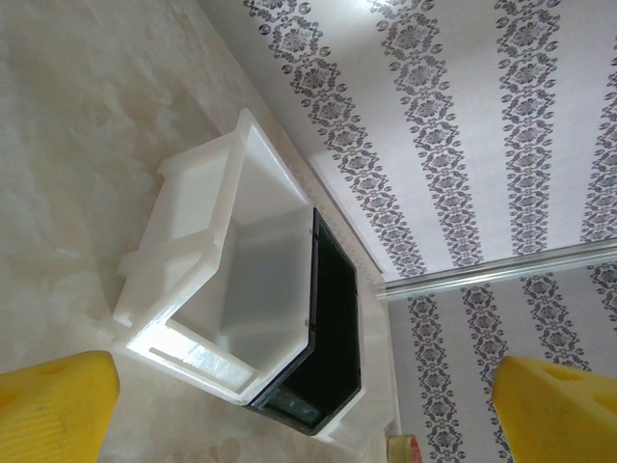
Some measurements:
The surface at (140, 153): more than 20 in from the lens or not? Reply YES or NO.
NO
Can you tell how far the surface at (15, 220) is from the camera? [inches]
7.5
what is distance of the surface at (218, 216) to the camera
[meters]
0.221
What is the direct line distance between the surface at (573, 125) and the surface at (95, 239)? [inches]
26.5
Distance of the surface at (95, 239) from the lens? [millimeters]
231
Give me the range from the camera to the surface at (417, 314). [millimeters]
957
